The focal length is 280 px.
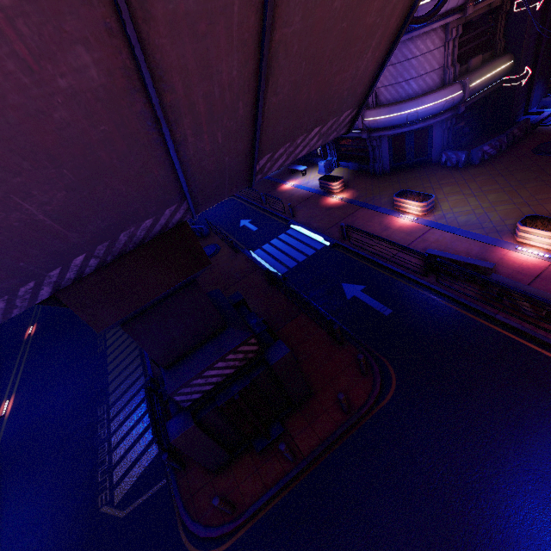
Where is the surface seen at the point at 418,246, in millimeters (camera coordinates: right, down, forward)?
(7154, -1439, 13750)

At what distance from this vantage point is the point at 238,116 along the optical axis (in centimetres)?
399

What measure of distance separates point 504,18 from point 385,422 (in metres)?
24.2

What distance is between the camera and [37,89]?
2.27 metres

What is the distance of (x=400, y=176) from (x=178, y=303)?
62.0ft

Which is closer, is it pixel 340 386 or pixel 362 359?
pixel 362 359

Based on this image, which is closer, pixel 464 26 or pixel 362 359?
pixel 362 359

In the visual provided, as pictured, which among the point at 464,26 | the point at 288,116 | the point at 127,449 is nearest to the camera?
the point at 288,116

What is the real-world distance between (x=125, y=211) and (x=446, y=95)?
1967cm

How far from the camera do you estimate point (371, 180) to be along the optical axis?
20.8m

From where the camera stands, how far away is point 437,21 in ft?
47.0

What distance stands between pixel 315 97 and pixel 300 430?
9.19m

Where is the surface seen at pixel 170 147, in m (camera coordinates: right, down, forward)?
(-1.37, -1.68, 3.61)

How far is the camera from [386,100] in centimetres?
1762

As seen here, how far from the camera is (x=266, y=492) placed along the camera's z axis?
8039 millimetres

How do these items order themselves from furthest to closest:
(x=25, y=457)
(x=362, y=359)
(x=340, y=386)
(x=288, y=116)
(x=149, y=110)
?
(x=25, y=457) > (x=340, y=386) > (x=362, y=359) > (x=288, y=116) > (x=149, y=110)

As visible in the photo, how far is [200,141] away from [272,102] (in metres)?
1.27

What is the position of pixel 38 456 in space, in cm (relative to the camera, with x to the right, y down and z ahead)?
(-1018, 778, 1182)

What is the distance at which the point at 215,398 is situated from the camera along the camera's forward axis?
7.95 m

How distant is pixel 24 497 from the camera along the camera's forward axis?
34.8 feet

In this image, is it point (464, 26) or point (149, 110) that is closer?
point (149, 110)

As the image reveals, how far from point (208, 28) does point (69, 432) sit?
15892mm

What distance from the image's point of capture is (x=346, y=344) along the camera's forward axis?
35.7 ft
